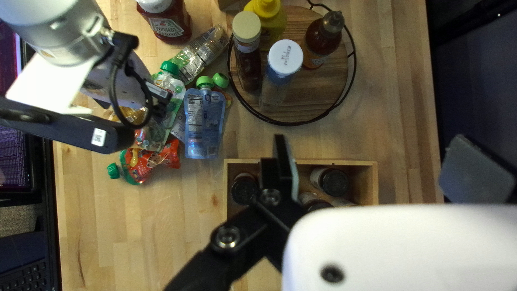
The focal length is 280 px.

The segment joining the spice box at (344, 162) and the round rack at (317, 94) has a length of 5.9 inches.
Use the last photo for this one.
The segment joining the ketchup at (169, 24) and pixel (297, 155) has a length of 13.1 inches.
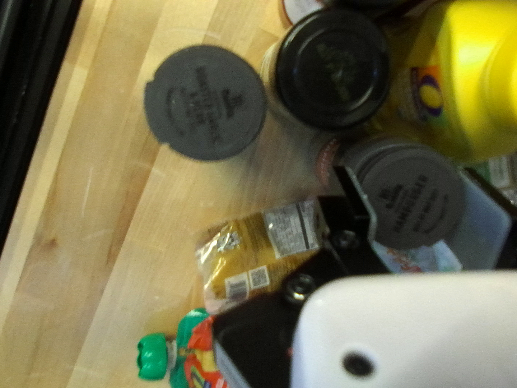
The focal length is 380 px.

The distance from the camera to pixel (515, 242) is 4.8 inches.
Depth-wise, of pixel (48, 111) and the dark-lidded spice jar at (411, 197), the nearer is the dark-lidded spice jar at (411, 197).
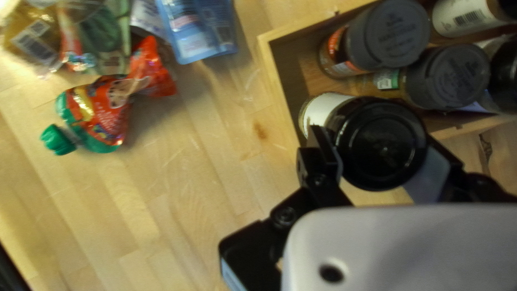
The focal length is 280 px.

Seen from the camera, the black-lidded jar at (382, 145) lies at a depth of 5.2 inches.
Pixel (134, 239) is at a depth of 12.3 inches.
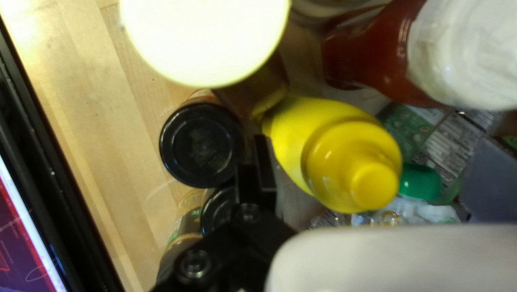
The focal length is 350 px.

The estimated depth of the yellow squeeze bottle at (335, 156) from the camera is 5.7 inches.
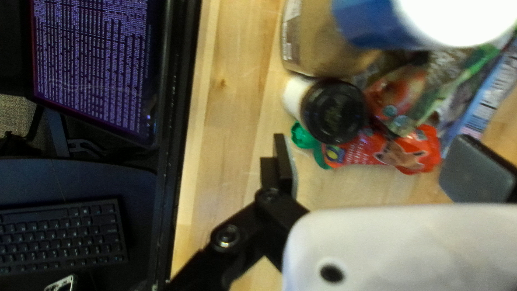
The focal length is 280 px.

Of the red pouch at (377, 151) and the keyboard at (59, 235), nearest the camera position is the red pouch.
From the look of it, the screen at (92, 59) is 11.5 inches from the camera.
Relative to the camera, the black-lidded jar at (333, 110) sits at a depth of 7.6 inches.
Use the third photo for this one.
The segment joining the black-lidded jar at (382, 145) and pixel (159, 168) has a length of 9.3 inches.
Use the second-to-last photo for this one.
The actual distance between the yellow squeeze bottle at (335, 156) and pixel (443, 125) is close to 6.4 inches.
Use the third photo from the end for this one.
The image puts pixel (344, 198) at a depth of 4.4 inches.
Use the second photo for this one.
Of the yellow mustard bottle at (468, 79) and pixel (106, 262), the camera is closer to the yellow mustard bottle at (468, 79).
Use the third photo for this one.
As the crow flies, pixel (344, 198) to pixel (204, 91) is 8.4 inches.
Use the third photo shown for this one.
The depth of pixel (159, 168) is 11.9 inches.
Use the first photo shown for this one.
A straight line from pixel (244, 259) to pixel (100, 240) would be 21.6 inches long.
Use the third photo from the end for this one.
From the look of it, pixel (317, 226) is 3.4 inches from the camera.
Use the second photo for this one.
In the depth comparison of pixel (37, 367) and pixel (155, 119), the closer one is pixel (155, 119).
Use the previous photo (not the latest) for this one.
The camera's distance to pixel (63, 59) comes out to 10.2 inches.
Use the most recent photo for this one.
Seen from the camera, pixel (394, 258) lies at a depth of 2.8 inches.
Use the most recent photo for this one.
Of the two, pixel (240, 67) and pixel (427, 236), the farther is pixel (240, 67).
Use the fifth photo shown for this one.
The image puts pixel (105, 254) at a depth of 20.8 inches.
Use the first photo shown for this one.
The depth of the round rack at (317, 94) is 21.3 inches.
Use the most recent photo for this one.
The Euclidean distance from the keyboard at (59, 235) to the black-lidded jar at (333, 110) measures 21.6 inches.
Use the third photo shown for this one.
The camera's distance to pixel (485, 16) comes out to 8.3 inches.
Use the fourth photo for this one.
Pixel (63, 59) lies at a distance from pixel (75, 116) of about 1.7 inches.
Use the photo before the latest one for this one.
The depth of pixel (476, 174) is 6.2 inches.
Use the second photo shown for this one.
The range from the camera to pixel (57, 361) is 11.0 inches.
